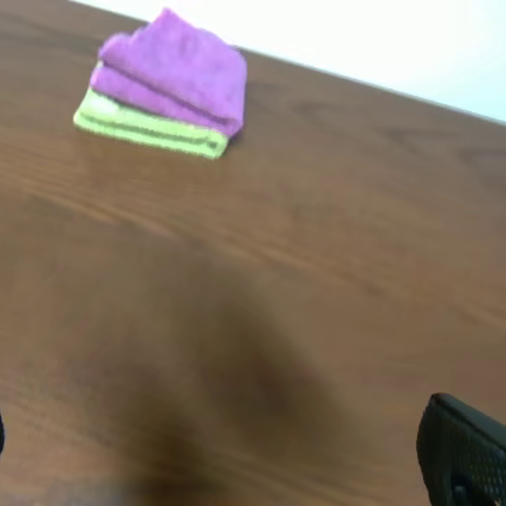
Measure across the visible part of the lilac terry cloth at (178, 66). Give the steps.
Physical span ~ 14.4 cm
Endpoints: (105, 42), (244, 89)
Span in the image = sqrt((244 - 105)**2 + (89 - 42)**2) = 147 px
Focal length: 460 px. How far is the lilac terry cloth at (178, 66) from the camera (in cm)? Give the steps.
Distance from the camera = focal length * physical span / span in the image = 460 * 14.4 / 147 = 45.1 cm
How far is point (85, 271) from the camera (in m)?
0.36
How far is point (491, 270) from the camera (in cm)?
44.2
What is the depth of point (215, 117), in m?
0.44
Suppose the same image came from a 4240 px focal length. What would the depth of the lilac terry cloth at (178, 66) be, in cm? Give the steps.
Distance from the camera = focal length * physical span / span in the image = 4240 * 14.4 / 147 = 415.3 cm
